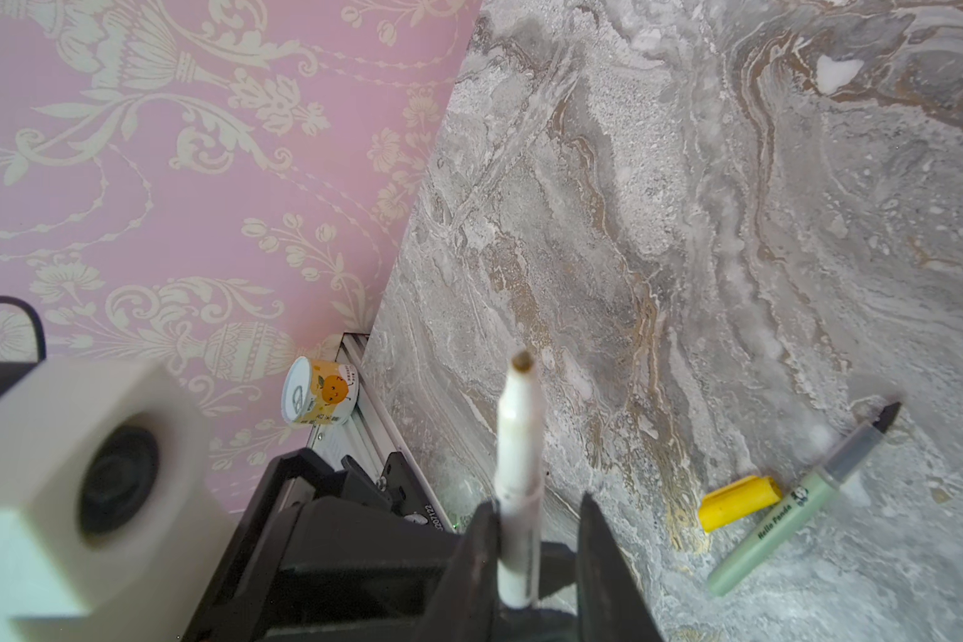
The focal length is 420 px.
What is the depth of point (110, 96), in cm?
37.6
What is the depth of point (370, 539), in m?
0.121
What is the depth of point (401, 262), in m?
0.508
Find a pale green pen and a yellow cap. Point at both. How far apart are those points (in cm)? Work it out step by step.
Pale green pen: at (826, 477), depth ≈ 18.6 cm
Yellow cap: at (755, 492), depth ≈ 20.6 cm
Gap in the image plane ≈ 2.6 cm
Depth gap = 20.6 - 18.6 = 2.0 cm
Distance = √(gap in the image plane² + depth gap²) = √(2.6² + 2.0²) = 3.3 cm
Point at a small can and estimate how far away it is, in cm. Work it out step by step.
Pixel: (320, 396)
Edge pixels: (283, 388), (356, 399)
Apparent size = √((356 - 283)² + (399 - 388)²) = 74 px
Real size ≈ 9.1 cm
Depth = focal length · real size / apparent size = 420 · 9.1 / 74 = 51.6 cm
